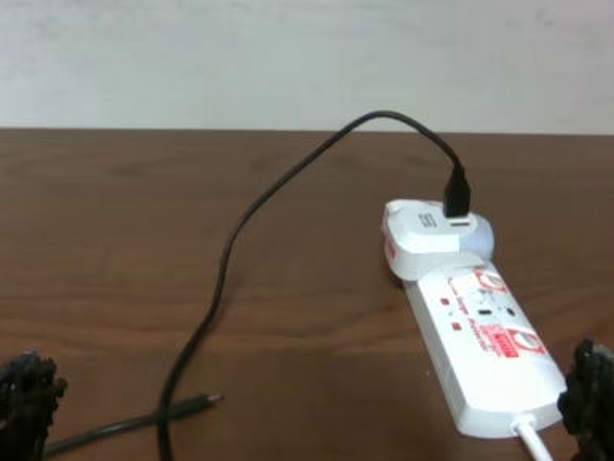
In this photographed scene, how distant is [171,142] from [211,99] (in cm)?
6.8

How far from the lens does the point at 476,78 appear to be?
60.2 cm

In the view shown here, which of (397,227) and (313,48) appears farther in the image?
(313,48)

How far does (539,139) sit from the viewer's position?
62.6 cm

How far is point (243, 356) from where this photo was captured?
1.049 ft

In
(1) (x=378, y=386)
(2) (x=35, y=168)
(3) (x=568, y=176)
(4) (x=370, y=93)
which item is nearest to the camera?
(1) (x=378, y=386)

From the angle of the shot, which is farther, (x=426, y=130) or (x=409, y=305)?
(x=426, y=130)

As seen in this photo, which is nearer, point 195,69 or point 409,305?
point 409,305

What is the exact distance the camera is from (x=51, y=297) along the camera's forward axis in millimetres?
355

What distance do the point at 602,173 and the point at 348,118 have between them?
0.925 ft

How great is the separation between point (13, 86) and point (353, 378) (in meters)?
0.498

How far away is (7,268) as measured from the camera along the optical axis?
1.238ft

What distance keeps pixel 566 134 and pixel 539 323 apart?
0.372 m

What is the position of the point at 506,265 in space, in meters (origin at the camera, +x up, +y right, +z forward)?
(-0.027, 0.156, 0.410)

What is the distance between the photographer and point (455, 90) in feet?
1.991

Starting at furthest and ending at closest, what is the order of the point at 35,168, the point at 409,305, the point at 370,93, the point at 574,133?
1. the point at 574,133
2. the point at 370,93
3. the point at 35,168
4. the point at 409,305

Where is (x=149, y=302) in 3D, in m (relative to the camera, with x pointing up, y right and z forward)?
(-0.049, -0.109, 0.355)

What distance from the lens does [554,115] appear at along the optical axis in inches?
25.02

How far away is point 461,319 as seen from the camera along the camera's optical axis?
321mm

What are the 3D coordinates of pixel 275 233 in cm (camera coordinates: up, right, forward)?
(-0.2, -2.7, 43.3)

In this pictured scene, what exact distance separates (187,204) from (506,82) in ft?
1.317

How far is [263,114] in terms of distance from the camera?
0.603 metres

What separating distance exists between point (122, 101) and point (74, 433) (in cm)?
40.8
